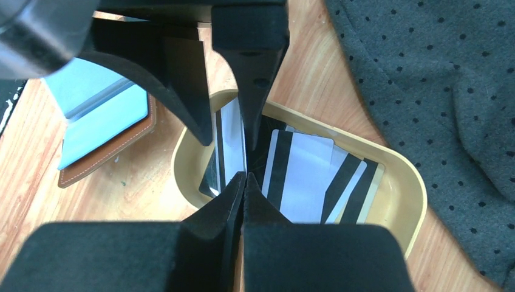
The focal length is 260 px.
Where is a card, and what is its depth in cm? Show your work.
Location: (296, 182)
Endpoints: (265, 172), (328, 183)
Apparent size = √((328 - 265)² + (183 - 172)²) = 64 px
True size ≈ 5.6 cm
Distance = focal length × true size / apparent size = 260 × 5.6 / 64 = 22.8 cm
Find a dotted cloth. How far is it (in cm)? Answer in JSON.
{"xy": [430, 50], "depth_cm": 21.9}
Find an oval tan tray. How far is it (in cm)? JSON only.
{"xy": [399, 205], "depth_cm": 21.5}
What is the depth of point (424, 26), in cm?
21.8
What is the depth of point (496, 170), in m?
0.182
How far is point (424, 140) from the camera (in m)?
0.215
